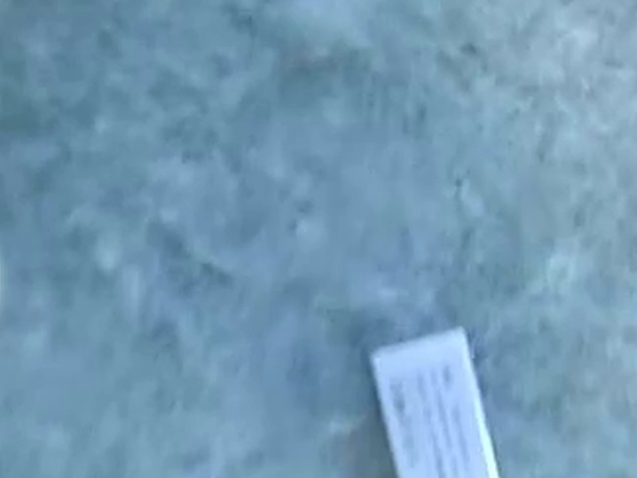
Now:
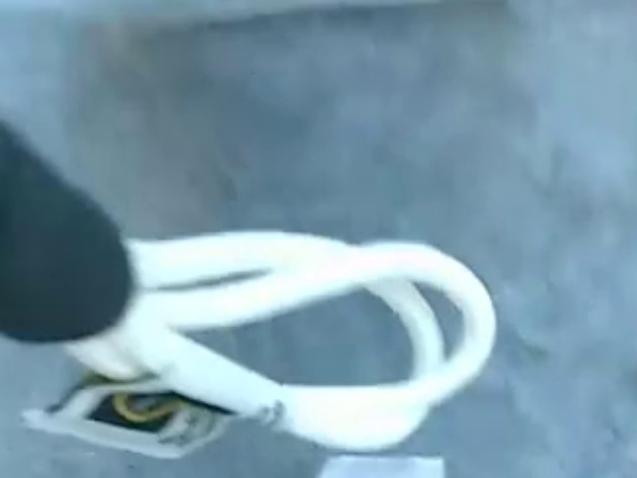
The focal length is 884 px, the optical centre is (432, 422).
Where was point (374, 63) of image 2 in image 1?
out of view
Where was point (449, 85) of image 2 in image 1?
out of view
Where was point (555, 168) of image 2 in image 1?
out of view
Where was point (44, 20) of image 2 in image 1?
out of view
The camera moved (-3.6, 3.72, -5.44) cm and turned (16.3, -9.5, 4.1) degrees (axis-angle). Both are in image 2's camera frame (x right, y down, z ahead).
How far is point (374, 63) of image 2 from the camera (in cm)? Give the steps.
In image 1: out of view, so can't triangulate
Estimated depth ≈ 23.7 cm
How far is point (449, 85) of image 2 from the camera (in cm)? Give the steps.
In image 1: out of view, so can't triangulate
Estimated depth ≈ 23.2 cm
